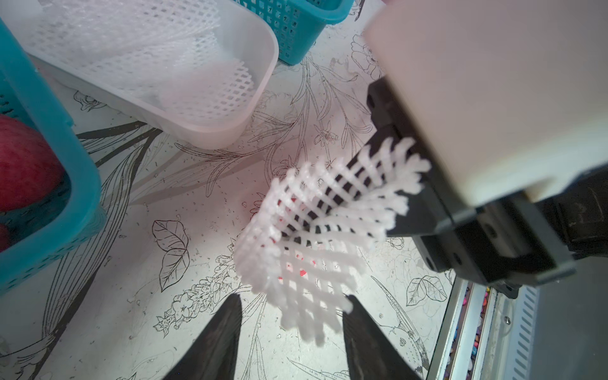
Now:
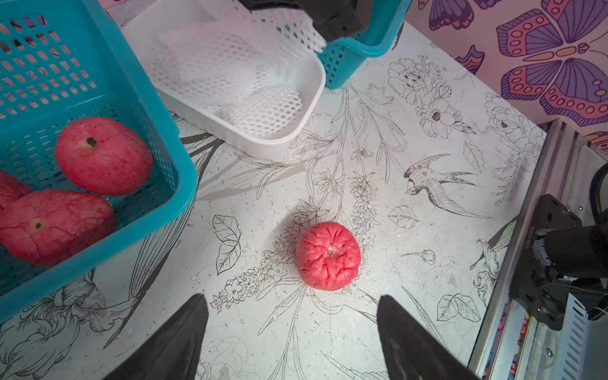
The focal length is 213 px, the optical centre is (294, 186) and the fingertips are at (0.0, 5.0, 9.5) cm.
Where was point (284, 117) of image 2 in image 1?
[231, 98]
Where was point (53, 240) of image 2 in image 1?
out of view
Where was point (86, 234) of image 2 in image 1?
out of view
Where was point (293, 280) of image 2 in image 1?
[253, 286]
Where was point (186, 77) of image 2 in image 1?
[92, 49]
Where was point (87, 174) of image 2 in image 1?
out of view
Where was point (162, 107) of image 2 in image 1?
[47, 90]
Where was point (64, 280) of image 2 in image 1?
out of view
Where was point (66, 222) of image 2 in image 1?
out of view
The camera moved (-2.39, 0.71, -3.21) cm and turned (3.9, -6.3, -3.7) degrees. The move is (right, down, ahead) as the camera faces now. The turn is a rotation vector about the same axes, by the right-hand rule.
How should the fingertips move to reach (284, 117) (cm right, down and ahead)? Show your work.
Same point in image 1: (231, 98)
Lens distortion: small
Corrected for the turn = (231, 98) rotated by (-3.9, 6.3, 3.7) degrees = (262, 113)
Parallax in x = 262 − 284 = -22 px
Pixels from centre = 262 − 294 = -32 px
Depth = (focal length × move right − pixels from centre × move ahead) ÷ parallax = (213 × (-2.39) − (-32) × (-3.21)) ÷ (-22) = (-509.07 − 102.72) ÷ (-22) = -611.79 ÷ (-22) = 27.8 cm
Right of the camera ≈ -1.3 cm
Down from the camera ≈ -8.4 cm
Offset = (right, down, depth) − fingertips = (-1.3, -8.4, 27.8) − (0.0, 5.0, 9.5) = (-1.3, -13.4, 18.3) cm
Is that point where the fingertips would close? no
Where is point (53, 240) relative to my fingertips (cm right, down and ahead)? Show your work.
Same point in image 1: out of view, so can't triangulate
Depth ≈ 17.6 cm
Right of the camera ≈ -19.9 cm
Down from the camera ≈ 4.2 cm
Offset = (right, down, depth) − fingertips = (-19.9, 4.2, 17.6) − (0.0, 5.0, 9.5) = (-19.9, -0.8, 8.1) cm
Is that point where the fingertips would close? no
